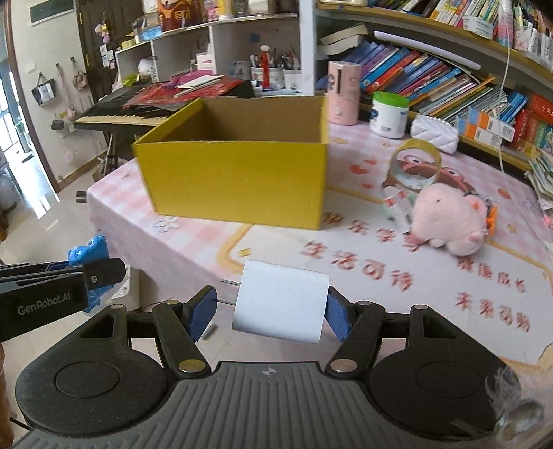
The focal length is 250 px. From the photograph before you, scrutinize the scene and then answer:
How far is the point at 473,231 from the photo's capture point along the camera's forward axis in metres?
0.24

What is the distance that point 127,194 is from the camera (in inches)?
16.34

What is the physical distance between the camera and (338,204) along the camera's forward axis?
365 millimetres

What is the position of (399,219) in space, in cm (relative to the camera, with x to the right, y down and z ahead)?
(17.4, -1.3, 31.0)

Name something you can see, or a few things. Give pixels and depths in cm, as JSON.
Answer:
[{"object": "white plug", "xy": [281, 301], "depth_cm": 12.7}, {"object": "pig", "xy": [446, 219], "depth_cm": 25.4}, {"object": "box", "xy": [239, 180], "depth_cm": 29.5}]

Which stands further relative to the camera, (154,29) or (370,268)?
(154,29)

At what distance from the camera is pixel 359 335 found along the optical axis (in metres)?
0.07

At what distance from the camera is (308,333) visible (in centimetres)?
12.2

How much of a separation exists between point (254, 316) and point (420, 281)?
22.7 cm

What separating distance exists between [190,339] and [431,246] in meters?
0.33

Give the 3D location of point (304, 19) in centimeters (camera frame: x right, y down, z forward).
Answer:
(10.1, -57.0, 52.3)

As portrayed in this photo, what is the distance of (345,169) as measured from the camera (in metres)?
0.44

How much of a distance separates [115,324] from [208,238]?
0.843 feet

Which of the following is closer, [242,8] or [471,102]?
[471,102]

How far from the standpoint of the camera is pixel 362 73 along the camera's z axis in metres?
0.62

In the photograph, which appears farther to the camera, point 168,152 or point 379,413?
point 168,152

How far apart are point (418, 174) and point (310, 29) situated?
48.0 cm

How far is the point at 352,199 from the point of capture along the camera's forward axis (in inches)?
14.67
